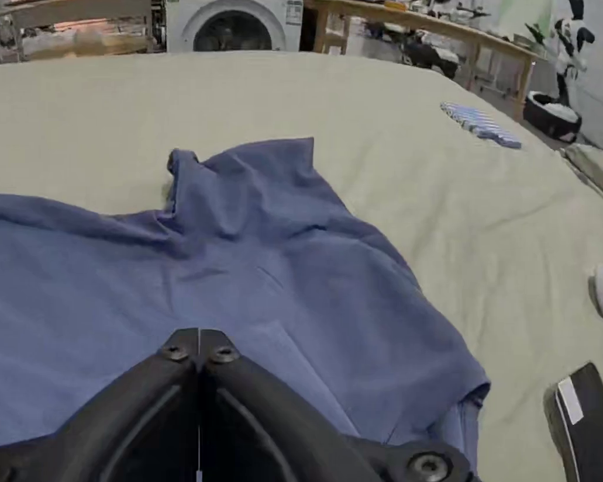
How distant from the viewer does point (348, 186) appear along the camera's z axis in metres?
0.37

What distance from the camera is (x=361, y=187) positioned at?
371mm

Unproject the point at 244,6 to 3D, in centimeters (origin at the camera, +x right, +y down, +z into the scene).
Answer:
(-17.5, -94.8, 111.6)

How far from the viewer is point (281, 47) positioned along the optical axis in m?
1.29

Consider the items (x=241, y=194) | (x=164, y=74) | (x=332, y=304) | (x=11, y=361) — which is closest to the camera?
(x=11, y=361)

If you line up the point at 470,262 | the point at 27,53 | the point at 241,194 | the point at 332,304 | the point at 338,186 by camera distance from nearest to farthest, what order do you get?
the point at 332,304 → the point at 241,194 → the point at 470,262 → the point at 338,186 → the point at 27,53

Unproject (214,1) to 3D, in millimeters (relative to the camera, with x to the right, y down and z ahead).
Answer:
(-293, -956, 1063)

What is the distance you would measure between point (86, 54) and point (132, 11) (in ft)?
1.07

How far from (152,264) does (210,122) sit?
0.892ft

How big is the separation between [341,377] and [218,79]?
1.910 ft

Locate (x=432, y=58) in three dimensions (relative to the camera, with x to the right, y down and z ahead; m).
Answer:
(1.755, -2.090, 3.561)

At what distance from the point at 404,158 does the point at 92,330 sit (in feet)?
1.37

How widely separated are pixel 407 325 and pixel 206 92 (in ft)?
1.60

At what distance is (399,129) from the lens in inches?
20.61

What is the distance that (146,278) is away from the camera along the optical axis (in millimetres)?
223

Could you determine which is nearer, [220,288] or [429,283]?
[220,288]

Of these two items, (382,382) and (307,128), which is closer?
(382,382)

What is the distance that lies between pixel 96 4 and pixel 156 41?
0.39 metres

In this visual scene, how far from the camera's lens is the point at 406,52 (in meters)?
3.80

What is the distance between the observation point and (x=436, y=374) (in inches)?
8.51

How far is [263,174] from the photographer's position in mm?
311

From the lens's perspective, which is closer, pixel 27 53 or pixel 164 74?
pixel 164 74

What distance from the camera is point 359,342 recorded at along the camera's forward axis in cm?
23.1
